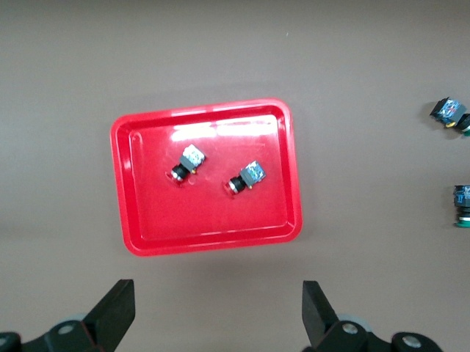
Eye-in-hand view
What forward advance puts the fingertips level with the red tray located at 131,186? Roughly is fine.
381 mm

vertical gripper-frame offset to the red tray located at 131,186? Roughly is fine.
up by 15 mm

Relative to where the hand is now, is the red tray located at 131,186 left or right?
left

